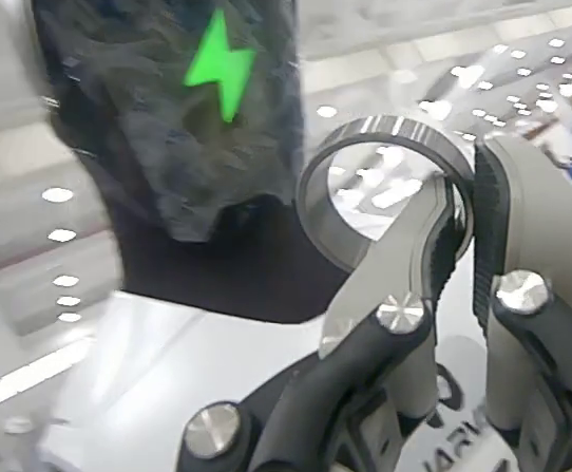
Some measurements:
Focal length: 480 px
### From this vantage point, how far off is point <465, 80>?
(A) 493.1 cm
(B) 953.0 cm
(A)

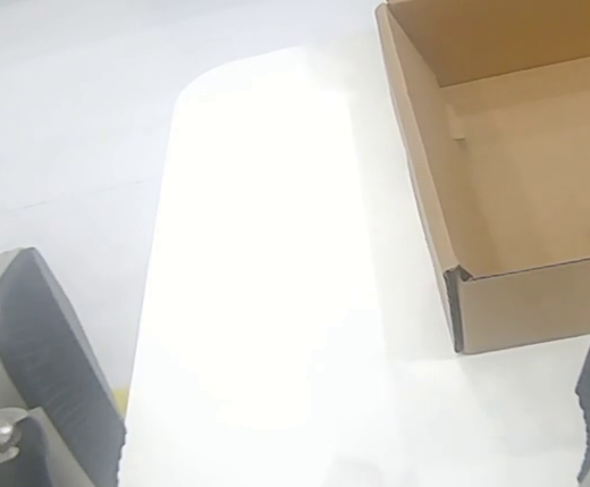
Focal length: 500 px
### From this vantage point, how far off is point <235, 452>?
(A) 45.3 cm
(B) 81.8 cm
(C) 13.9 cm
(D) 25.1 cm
(D)

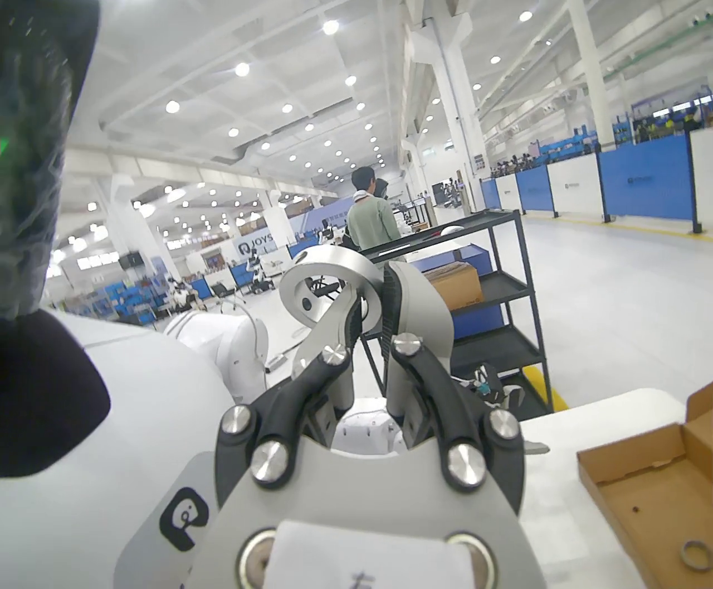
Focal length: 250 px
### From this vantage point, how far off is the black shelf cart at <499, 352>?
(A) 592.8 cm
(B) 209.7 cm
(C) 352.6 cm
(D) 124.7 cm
(D)

